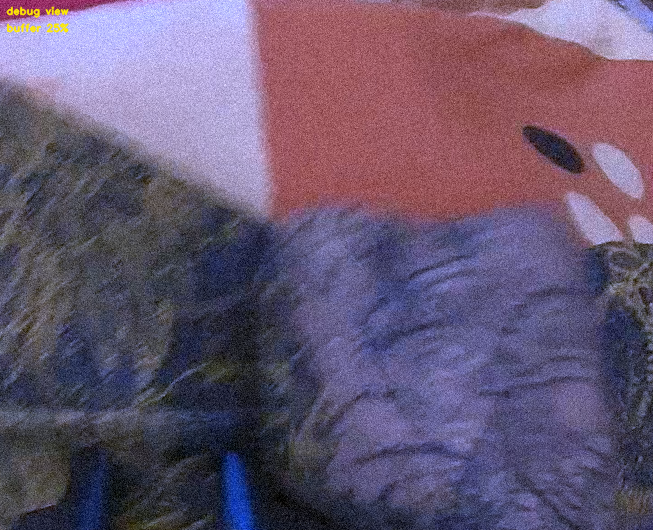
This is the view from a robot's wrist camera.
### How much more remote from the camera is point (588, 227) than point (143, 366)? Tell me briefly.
3.1 in.

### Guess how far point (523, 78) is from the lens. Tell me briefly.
Roughly 9.4 in from the viewpoint.

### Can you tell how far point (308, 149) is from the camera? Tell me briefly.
I'd say 6.4 in.

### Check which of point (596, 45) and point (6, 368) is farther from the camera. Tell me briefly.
Point (596, 45) lies farther out.

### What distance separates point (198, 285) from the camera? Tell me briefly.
Approximately 4.9 in.

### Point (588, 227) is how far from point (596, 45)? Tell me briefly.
I'd say 6.9 in.

